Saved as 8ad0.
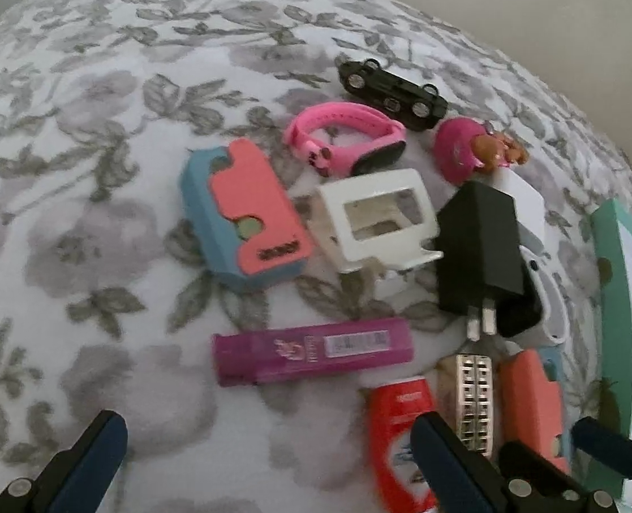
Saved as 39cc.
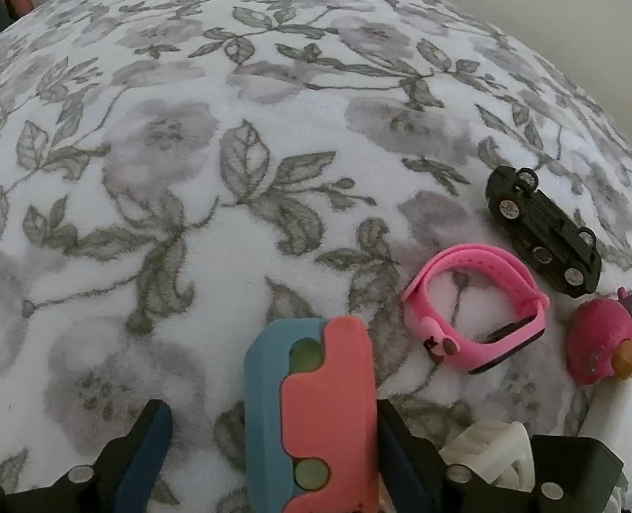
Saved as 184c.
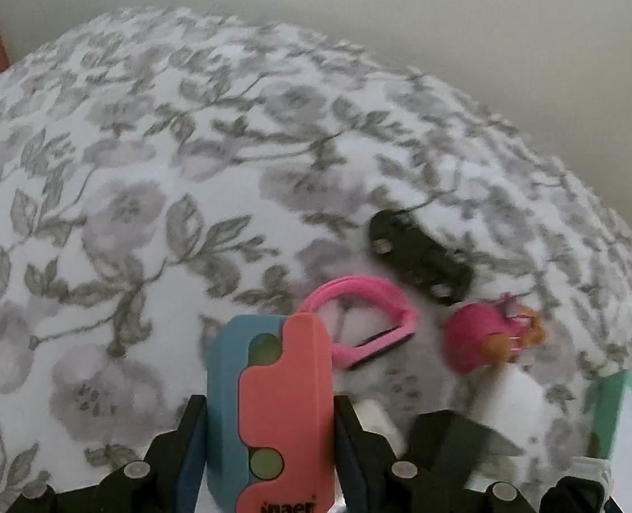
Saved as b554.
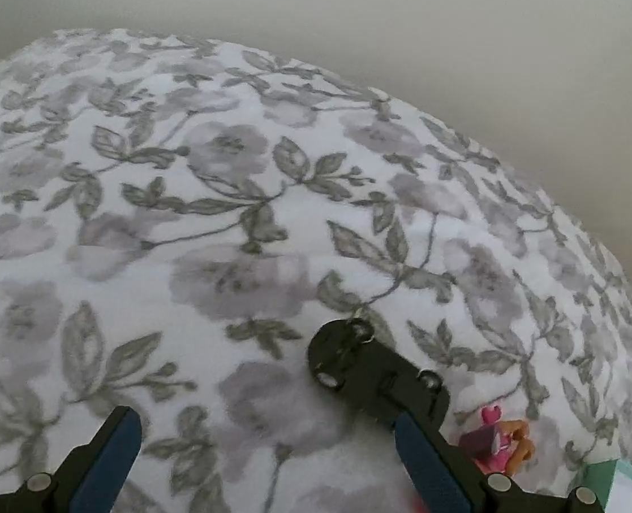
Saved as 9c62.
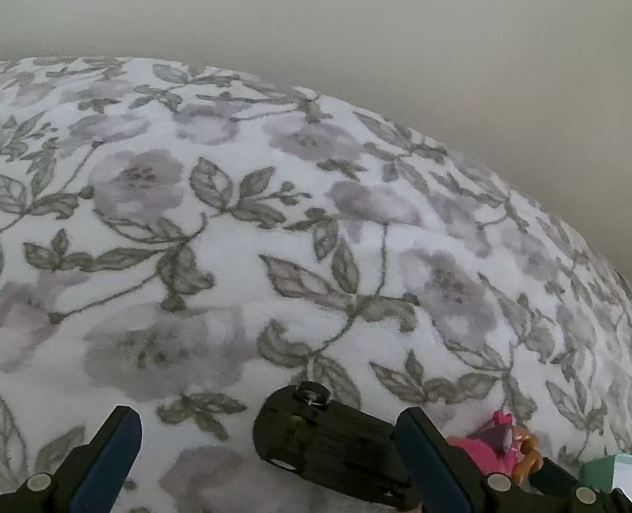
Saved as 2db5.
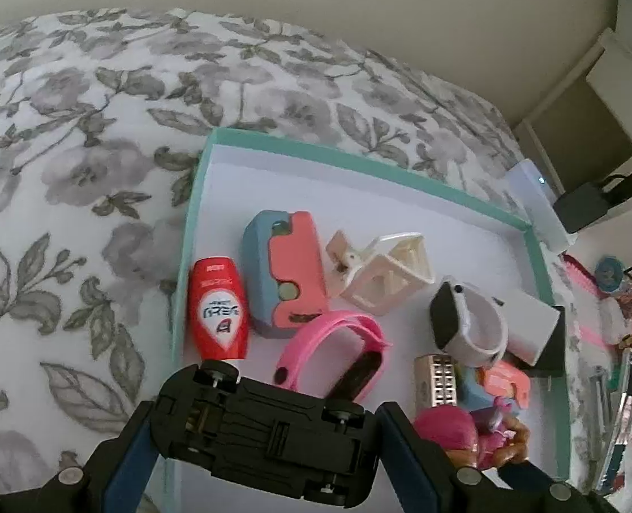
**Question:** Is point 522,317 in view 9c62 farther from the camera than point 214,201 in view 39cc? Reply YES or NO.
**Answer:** YES

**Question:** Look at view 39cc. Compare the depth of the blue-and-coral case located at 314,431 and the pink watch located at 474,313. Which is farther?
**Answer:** pink watch

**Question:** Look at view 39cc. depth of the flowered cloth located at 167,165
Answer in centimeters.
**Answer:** 15.6

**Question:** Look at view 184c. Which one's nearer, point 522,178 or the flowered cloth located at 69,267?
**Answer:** flowered cloth located at 69,267

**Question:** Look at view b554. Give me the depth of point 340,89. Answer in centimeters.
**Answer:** 34.2

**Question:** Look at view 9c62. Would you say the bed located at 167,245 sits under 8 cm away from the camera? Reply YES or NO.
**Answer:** NO

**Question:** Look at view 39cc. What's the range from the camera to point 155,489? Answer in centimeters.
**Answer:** 9.4

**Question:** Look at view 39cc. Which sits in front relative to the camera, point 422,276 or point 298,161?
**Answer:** point 422,276

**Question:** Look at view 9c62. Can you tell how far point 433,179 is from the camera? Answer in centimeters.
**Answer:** 28.8

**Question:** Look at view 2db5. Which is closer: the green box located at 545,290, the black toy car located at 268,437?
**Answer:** black toy car

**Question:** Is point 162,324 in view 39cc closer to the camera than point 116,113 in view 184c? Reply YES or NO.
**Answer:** YES

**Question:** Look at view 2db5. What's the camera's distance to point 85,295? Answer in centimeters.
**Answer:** 15.8

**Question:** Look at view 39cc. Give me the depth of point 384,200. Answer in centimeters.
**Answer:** 15.9

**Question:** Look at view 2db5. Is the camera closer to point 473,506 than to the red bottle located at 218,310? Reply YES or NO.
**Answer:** YES

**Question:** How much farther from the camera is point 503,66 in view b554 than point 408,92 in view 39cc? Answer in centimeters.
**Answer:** 10.2

